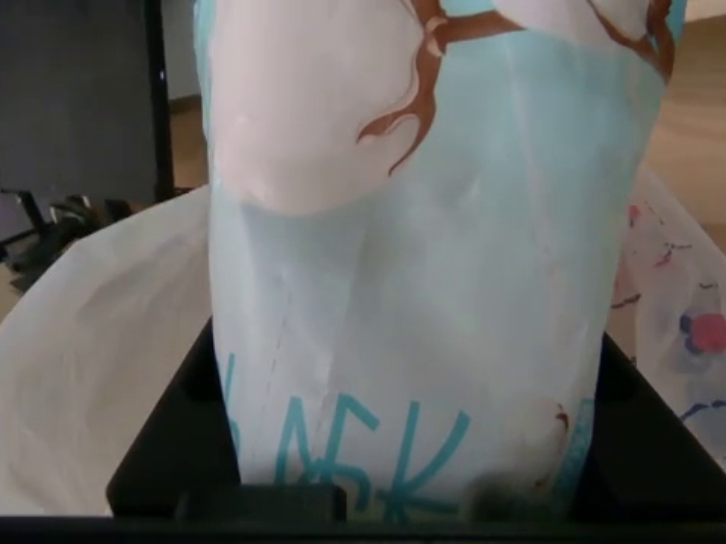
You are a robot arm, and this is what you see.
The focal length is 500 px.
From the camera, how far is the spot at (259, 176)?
About 2.5in
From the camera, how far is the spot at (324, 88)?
About 2.5in
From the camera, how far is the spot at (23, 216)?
About 38.0in
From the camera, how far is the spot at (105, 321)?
About 6.7in
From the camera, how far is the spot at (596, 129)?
About 2.5in
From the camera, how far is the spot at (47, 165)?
About 21.4in
